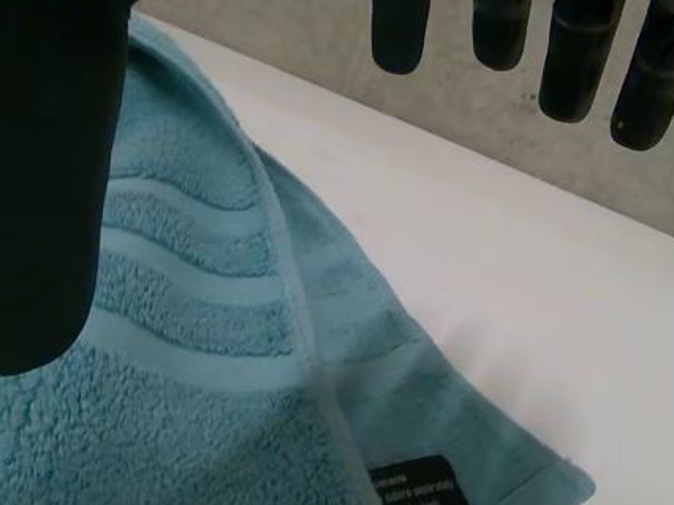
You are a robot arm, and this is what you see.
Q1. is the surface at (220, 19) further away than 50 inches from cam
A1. no

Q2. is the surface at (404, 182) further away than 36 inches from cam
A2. no

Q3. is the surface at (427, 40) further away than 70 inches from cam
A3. no

